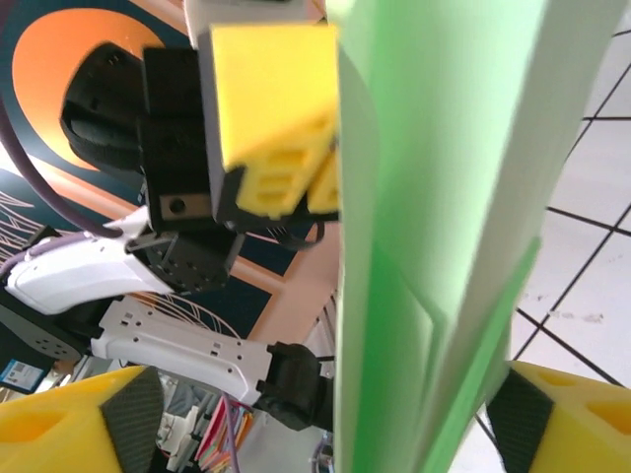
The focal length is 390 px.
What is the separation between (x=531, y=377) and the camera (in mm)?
78

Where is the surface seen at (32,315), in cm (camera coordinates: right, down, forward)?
(-27.1, 7.2, 36.9)

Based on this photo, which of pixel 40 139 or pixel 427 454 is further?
pixel 40 139

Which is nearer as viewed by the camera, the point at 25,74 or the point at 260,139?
the point at 260,139

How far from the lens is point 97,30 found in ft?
2.04

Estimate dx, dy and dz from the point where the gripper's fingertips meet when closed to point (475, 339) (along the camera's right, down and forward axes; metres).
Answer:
(0.024, -0.019, -0.031)

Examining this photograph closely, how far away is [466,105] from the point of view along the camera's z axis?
2.08 inches

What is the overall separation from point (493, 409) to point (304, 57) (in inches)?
3.53

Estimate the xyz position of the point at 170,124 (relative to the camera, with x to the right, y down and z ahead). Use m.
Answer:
(-0.053, -0.043, 0.143)

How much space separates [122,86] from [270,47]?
0.15m

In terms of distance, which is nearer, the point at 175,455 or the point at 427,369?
the point at 427,369

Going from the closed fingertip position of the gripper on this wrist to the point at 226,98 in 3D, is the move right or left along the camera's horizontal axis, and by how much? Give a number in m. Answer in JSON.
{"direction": "left", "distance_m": 0.023}

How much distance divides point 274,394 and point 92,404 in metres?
0.40

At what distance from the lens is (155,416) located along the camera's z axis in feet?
0.30

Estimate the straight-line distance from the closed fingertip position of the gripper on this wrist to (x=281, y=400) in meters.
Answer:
0.38

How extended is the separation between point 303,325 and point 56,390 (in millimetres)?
769

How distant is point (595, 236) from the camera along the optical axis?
12.95 inches

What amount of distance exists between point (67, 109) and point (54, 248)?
195 mm

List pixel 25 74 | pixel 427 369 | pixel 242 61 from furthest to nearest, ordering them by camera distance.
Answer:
pixel 25 74 > pixel 242 61 > pixel 427 369

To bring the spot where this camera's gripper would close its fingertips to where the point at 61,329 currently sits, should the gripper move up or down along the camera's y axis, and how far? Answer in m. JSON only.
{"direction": "down", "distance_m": 0.056}

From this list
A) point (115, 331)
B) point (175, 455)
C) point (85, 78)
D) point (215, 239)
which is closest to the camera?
point (85, 78)

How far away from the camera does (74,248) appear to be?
32.3 cm

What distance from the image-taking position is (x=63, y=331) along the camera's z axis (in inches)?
15.29

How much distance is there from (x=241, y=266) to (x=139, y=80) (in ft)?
1.92

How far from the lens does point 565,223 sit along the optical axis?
14.30 inches

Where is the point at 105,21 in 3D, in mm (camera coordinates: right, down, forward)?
(-337, -353, 620)

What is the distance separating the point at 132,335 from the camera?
0.42 meters
